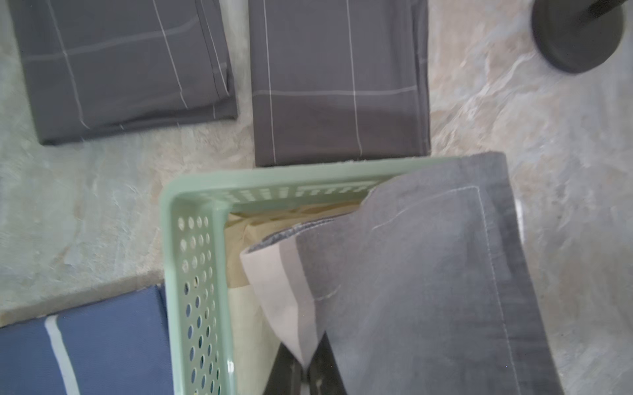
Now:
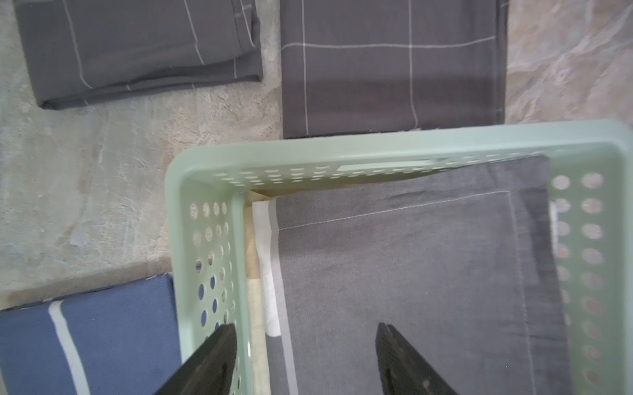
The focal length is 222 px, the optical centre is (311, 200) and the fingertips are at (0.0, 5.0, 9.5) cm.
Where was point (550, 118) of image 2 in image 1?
[466, 145]
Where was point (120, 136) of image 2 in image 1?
[113, 167]
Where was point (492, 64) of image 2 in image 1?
[416, 107]
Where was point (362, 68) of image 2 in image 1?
[317, 110]
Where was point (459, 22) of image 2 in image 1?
[390, 74]
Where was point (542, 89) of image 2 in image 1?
[458, 123]
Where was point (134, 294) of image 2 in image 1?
[125, 305]
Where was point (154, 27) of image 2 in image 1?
[144, 79]
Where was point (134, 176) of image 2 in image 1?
[125, 201]
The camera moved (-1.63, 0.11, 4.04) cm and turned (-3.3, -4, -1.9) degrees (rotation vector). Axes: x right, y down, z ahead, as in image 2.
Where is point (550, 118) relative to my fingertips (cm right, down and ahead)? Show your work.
Match in image 1: (466, 145)
Lens distortion: small
Corrected for the turn = (466, 145) rotated by (3.3, 4, 1.9) degrees = (495, 134)
Parallax in x = 495 - 550 = -55 px
Pixels from centre = 495 - 311 = 184 px
Depth = (focal length * move right - pixels from centre * move ahead) / parallax = (222 * (-1.63) - 184 * 4.04) / (-55) = (-361.86 - 743.36) / (-55) = -1105.22 / (-55) = 20.1 cm
Right of the camera: about 21.8 cm
Down from the camera: about -7.1 cm
Offset = (right, down, depth) - fingertips = (21.8, -7.1, 20.1) - (0.0, 5.0, 9.5) = (21.8, -12.1, 10.6) cm
Between the fingers? no
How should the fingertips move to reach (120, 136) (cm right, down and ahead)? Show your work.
Match in image 1: (113, 167)
Lens distortion: small
Corrected for the turn = (113, 167) rotated by (3.3, 4, 1.9) degrees = (139, 150)
Parallax in x = 139 - 120 = 19 px
Pixels from centre = 139 - 311 = -172 px
Depth = (focal length * move right - pixels from centre * move ahead) / parallax = (222 * (-1.63) - (-172) * 4.04) / 19 = (-361.86 - (-694.88)) / 19 = 333.02 / 19 = 17.5 cm
Right of the camera: about -15.1 cm
Down from the camera: about -4.8 cm
Offset = (right, down, depth) - fingertips = (-15.1, -4.8, 17.5) - (0.0, 5.0, 9.5) = (-15.1, -9.8, 8.0) cm
Between the fingers? no
